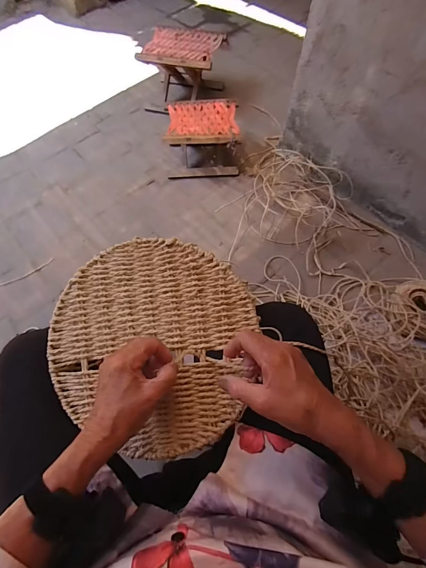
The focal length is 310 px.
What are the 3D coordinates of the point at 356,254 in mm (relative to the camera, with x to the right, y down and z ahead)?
(492, -103, 1134)

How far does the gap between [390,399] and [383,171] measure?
722mm

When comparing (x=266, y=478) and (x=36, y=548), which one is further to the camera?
(x=266, y=478)

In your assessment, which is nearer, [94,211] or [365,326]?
[365,326]

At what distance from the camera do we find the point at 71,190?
1.23m

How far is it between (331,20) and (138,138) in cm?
83.8

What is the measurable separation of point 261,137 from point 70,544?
4.788ft

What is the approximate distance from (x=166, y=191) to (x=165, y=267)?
0.91m

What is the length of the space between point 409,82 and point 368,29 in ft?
0.58

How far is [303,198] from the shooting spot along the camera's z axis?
1257mm

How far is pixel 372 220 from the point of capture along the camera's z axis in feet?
3.94

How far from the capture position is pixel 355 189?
1205mm

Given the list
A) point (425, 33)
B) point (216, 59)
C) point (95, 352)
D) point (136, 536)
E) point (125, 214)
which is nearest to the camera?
point (136, 536)

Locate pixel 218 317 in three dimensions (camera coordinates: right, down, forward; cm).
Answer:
(0.5, 4.4, 41.7)

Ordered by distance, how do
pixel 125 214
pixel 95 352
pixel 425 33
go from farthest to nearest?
pixel 125 214 → pixel 425 33 → pixel 95 352

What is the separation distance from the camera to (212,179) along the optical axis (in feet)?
4.24

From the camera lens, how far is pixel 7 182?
1.21 metres

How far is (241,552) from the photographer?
23.9 centimetres

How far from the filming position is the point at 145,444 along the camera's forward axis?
38.7 centimetres

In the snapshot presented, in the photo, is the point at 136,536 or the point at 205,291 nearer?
the point at 136,536

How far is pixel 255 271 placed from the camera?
1065 mm

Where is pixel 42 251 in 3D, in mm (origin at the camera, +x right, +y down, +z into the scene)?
(-616, -116, 1077)

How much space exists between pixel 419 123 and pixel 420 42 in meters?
0.20
